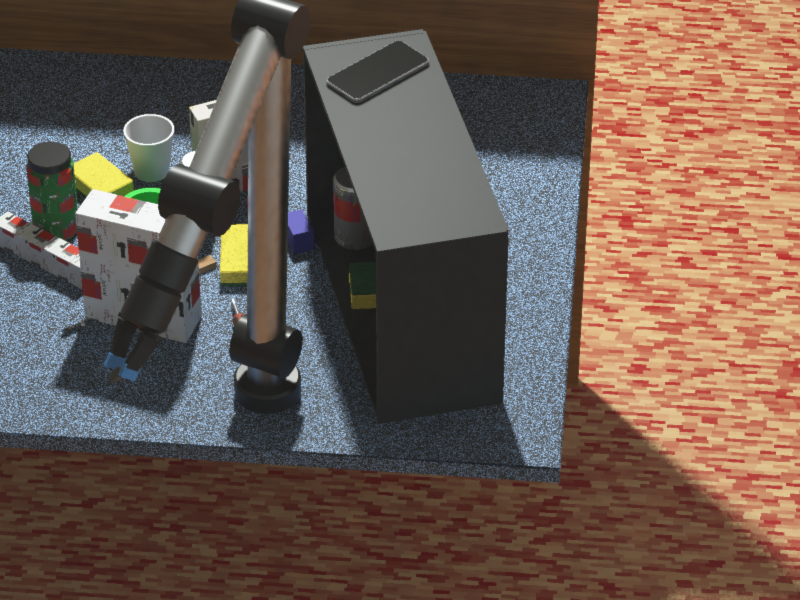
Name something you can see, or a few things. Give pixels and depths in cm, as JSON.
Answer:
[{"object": "sponge", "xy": [100, 177], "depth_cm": 466.8}, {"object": "jar", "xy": [52, 189], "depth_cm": 452.2}]

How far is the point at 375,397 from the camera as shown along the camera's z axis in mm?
4318

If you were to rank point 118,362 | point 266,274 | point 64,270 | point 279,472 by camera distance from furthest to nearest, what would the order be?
point 279,472
point 64,270
point 266,274
point 118,362

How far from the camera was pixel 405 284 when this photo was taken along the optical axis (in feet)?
13.54

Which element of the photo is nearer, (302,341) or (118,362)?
(118,362)

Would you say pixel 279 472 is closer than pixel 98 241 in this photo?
No

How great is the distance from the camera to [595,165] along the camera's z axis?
585.0 centimetres

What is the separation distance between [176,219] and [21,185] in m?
0.95

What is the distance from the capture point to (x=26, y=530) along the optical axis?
508.7cm

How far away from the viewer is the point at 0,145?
478.3cm

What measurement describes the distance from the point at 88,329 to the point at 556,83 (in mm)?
952

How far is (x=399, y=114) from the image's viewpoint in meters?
4.31

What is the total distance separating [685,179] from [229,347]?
177.7 centimetres

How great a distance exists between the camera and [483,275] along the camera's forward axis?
13.617 ft

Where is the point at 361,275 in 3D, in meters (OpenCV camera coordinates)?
(-0.058, -0.037, 4.472)

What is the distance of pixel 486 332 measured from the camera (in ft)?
13.85

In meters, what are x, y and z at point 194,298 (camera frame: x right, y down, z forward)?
(-0.306, -0.002, 4.411)

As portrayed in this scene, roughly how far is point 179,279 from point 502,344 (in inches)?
24.16
